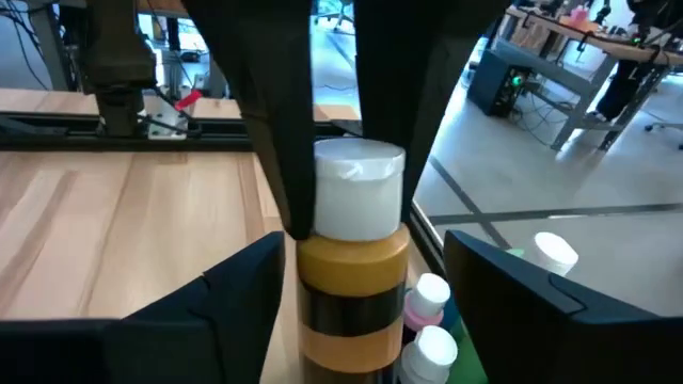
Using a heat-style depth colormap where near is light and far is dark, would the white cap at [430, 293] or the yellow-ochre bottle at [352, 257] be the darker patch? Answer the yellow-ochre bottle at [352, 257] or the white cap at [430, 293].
the white cap
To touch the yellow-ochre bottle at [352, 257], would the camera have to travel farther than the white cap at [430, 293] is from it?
no
